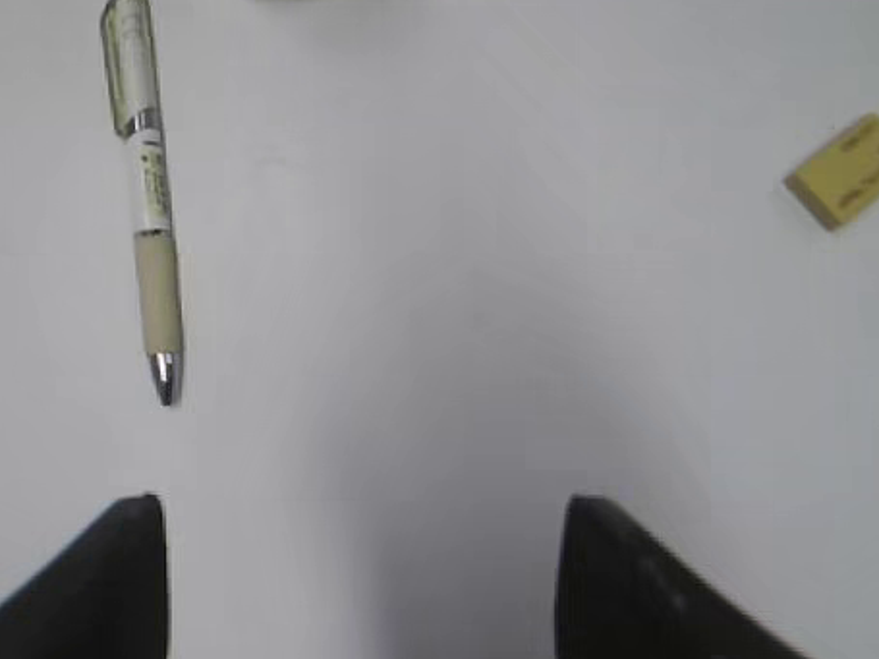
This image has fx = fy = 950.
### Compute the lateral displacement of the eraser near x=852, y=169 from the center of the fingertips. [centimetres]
Estimate: 15.3 centimetres to the right.

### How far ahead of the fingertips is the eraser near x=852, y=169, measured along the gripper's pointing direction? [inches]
Roughly 7.5 inches ahead of the tips.

